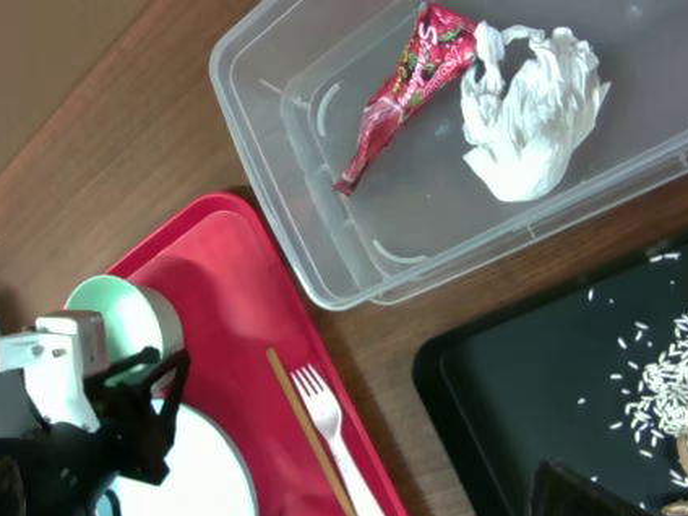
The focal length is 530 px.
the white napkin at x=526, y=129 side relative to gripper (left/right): right
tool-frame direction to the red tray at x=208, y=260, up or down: down
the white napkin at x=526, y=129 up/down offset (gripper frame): up 3.1 cm
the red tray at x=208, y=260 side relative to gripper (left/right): left
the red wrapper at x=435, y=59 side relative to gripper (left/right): right
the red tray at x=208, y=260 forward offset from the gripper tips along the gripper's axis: 35.3 cm
